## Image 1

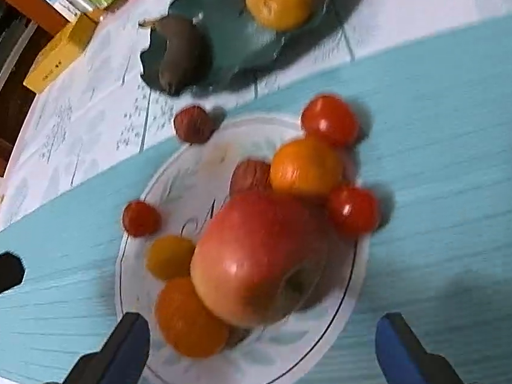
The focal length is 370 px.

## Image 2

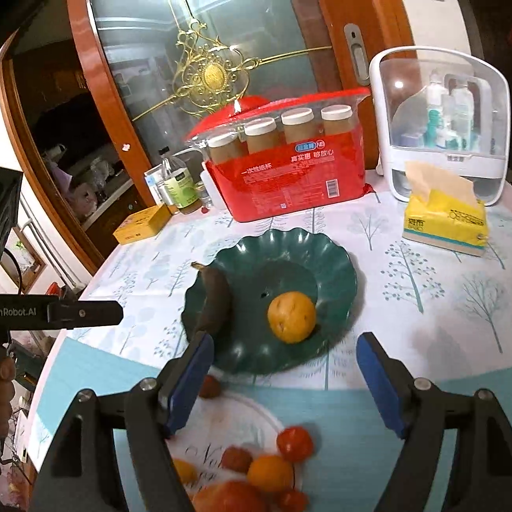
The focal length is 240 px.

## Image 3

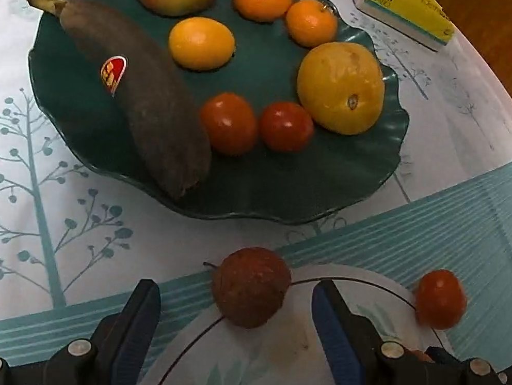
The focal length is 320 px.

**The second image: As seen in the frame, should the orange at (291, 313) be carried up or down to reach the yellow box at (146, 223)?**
up

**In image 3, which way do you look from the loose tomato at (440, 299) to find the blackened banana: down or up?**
up

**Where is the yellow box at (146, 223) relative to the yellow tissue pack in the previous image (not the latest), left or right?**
left

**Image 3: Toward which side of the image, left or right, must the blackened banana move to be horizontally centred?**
right

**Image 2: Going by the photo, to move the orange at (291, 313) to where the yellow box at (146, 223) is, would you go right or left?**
left

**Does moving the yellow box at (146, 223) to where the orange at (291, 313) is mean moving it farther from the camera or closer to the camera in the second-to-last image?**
closer

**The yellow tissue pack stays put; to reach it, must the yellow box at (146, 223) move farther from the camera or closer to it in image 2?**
closer

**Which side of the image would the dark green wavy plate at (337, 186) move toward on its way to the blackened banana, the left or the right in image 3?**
left

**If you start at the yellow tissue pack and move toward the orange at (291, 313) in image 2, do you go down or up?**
down

